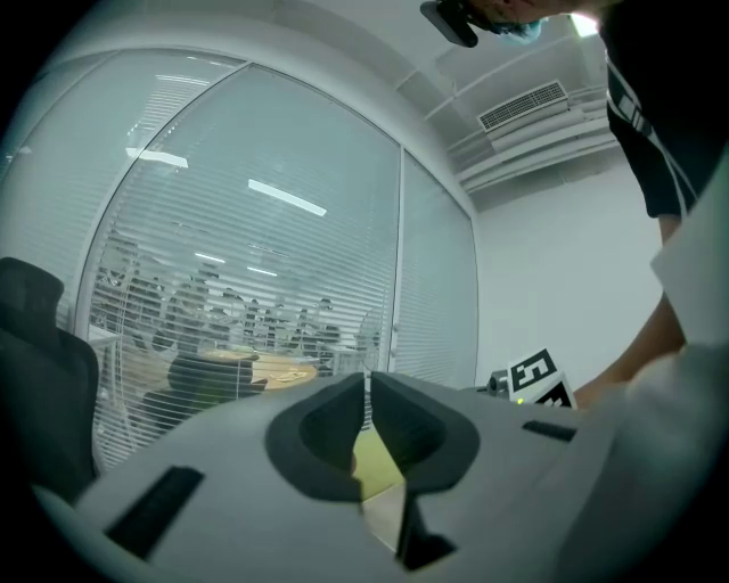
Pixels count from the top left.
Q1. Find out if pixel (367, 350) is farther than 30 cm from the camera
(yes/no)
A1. yes

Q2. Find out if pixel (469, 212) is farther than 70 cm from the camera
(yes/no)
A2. yes

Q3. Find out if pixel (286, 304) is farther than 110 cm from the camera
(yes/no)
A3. no

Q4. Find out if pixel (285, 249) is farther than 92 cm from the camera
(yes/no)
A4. no

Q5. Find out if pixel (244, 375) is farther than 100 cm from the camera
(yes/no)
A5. no

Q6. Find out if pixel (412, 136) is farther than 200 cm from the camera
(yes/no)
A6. no

